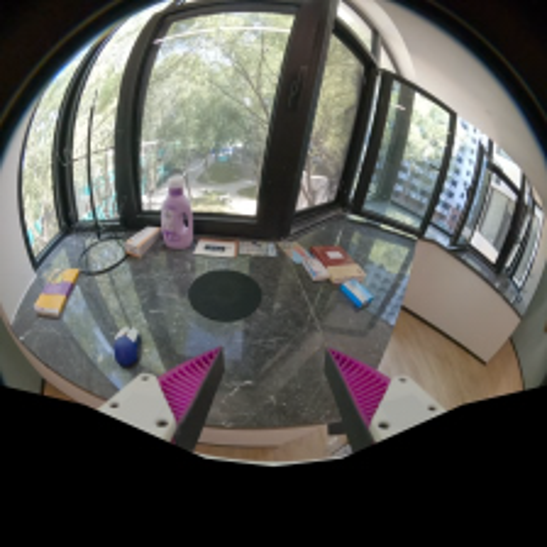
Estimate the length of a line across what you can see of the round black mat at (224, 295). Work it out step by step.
Real size ~ 21.2 cm
Edges: (189, 295), (260, 295)
Size in pixels = 260 - 189 = 71 px
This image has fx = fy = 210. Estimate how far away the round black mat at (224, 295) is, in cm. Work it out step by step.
Depth = focal length * real size / size in pixels = 210 * 21.2 / 71 = 62.7 cm
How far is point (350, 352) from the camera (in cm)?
51.5
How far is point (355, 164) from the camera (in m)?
1.184
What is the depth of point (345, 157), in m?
1.154
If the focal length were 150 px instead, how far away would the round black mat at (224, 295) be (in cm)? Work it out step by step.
Depth = focal length * real size / size in pixels = 150 * 21.2 / 71 = 44.8 cm
